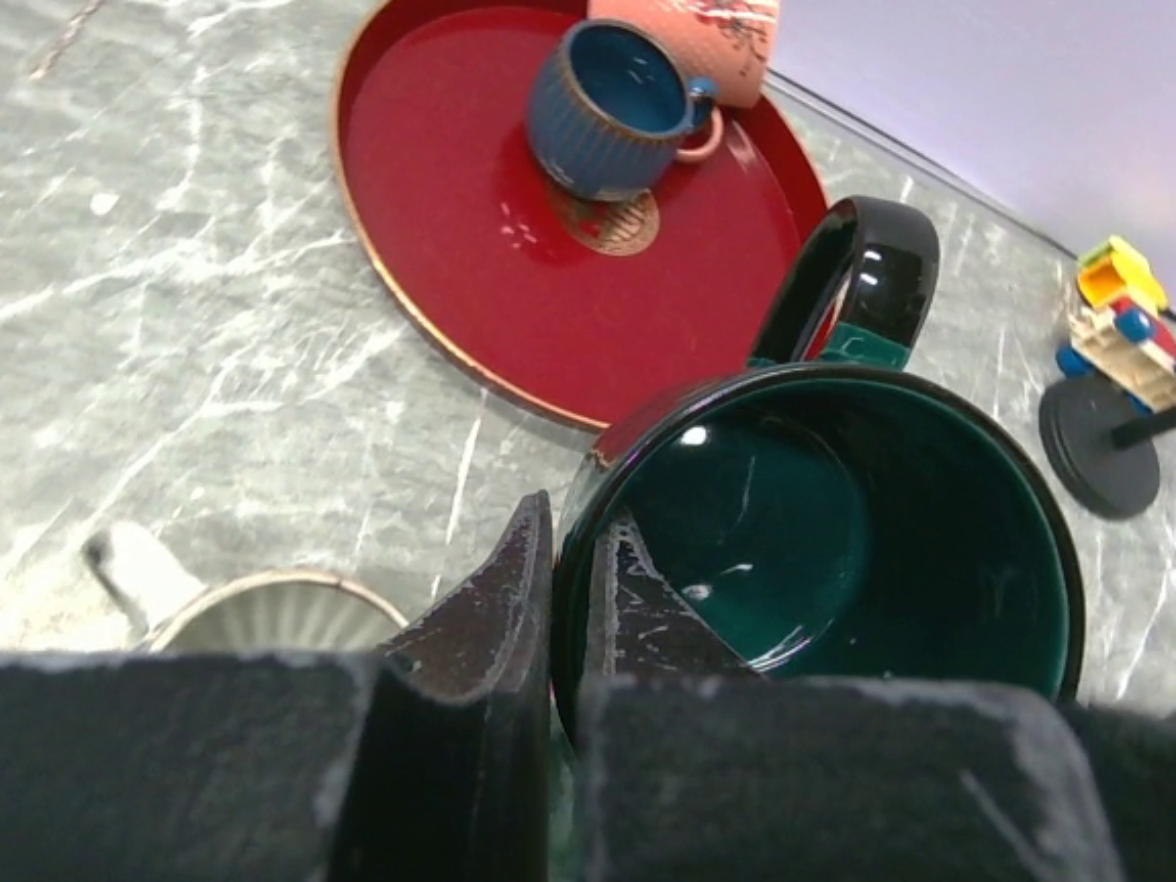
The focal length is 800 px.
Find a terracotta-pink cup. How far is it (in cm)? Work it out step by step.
Location: (710, 7)
Edge pixels: (590, 13), (773, 34)
Size in the image = √((773 − 590)² + (34 − 13)²) = 184 px
Physical size ≈ 10.3 cm
Depth = focal length × physical size ÷ size in the image = 800 × 10.3 ÷ 184 = 44.8 cm
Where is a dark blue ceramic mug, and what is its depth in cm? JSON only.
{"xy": [583, 99], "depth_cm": 39.2}
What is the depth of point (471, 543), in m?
0.35
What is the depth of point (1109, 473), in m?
0.56
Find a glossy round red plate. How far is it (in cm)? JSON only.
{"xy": [583, 307], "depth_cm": 42.3}
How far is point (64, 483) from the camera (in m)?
0.29
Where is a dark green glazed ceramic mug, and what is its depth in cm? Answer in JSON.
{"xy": [847, 518], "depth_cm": 18.1}
